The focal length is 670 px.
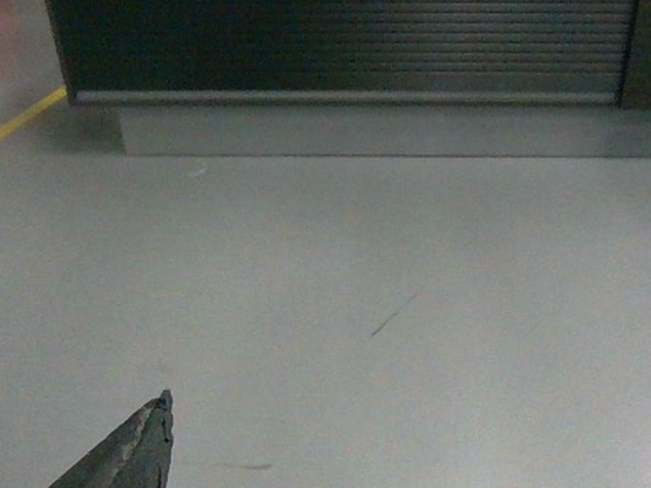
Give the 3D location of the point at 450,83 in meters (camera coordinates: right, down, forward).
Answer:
(0.298, -0.378, 1.569)

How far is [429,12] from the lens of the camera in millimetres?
1502

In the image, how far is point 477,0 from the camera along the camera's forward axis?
1.476 meters

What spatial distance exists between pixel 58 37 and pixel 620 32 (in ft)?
4.239

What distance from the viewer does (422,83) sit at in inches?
62.11

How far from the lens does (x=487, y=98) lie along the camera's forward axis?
61.76 inches

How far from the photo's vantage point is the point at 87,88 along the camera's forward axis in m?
1.699

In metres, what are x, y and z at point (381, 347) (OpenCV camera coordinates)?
(0.092, 0.170, 1.086)

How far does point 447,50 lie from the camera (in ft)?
5.037

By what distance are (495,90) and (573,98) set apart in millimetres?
184

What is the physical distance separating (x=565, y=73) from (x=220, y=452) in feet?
3.772

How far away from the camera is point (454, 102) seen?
1.586 metres

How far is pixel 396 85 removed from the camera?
1589 millimetres

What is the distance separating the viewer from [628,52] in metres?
1.479

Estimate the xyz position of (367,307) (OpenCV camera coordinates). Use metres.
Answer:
(0.077, 0.114, 1.189)
